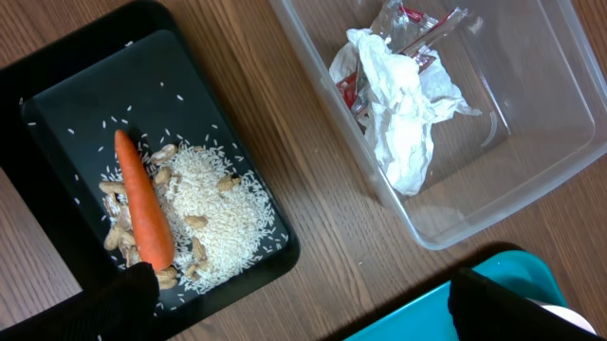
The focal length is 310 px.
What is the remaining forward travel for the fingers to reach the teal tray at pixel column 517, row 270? 18.2 cm
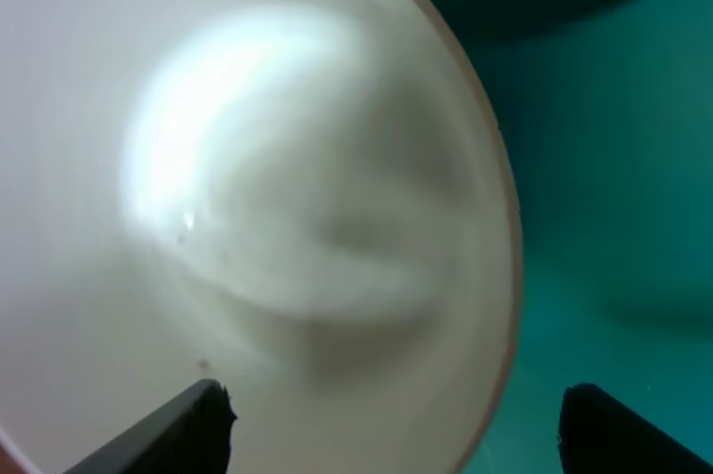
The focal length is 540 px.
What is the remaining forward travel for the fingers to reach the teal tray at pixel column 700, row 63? 3.9 cm
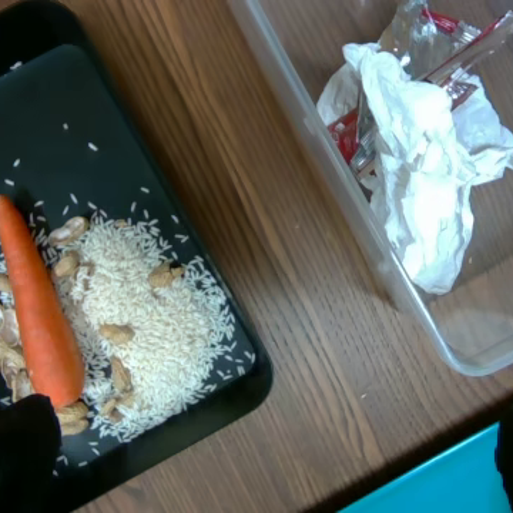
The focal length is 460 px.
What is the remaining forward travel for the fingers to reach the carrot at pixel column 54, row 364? 15.3 cm
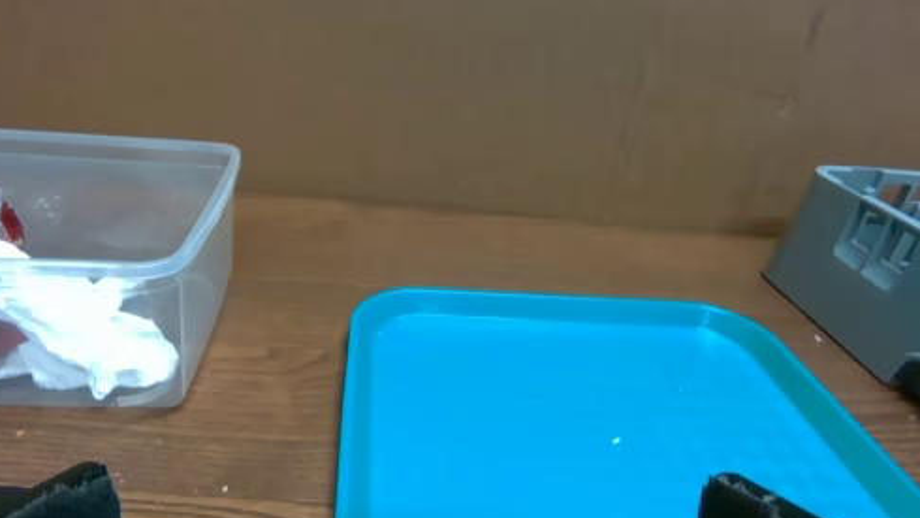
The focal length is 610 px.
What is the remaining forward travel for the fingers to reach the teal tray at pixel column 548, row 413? 22.1 cm
